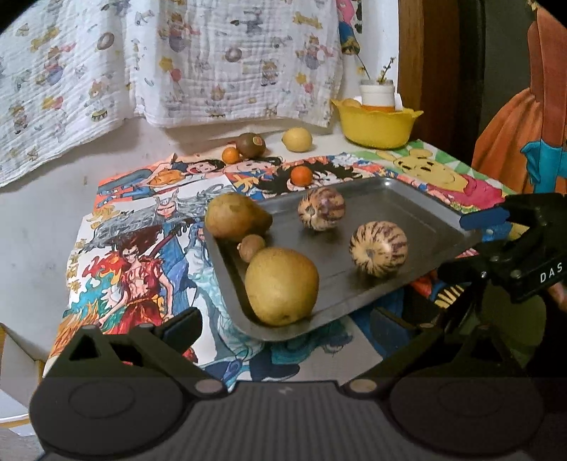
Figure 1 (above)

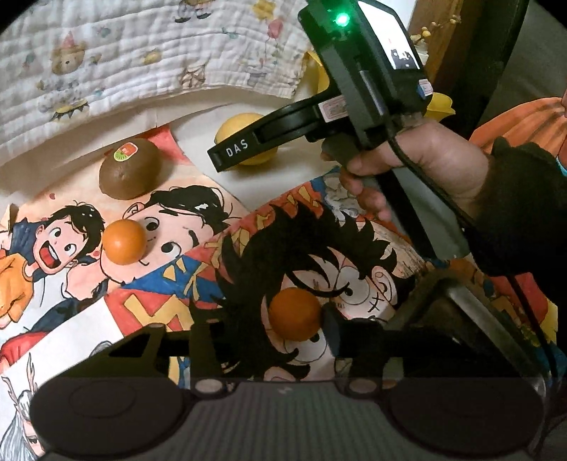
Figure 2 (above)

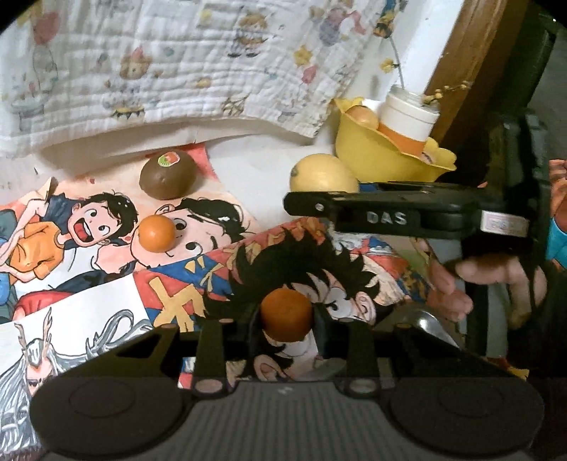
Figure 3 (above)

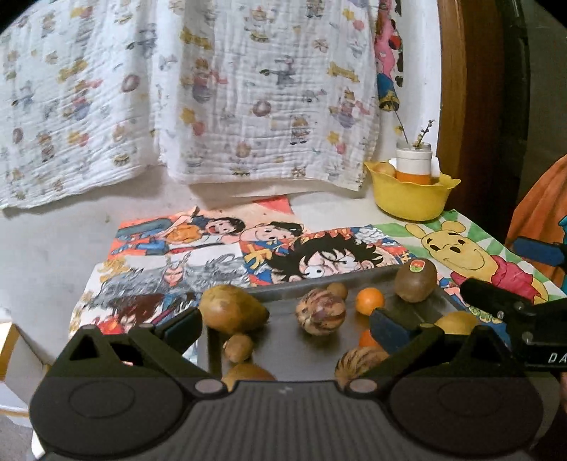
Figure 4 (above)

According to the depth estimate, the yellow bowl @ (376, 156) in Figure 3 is 32.4 centimeters from the camera.
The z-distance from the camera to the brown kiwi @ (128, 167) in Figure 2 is 17.8 centimeters.
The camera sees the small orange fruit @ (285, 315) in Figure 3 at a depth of 12.6 centimeters.
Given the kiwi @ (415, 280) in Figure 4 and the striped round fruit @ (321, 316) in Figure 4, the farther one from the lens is the kiwi.
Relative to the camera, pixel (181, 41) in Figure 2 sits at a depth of 17.0 centimeters.
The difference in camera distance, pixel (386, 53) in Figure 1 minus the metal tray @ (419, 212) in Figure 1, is 22.8 centimeters.
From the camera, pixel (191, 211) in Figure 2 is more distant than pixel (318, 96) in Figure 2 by 8.6 centimeters.
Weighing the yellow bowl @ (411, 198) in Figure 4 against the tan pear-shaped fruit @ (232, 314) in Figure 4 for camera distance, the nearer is the tan pear-shaped fruit.
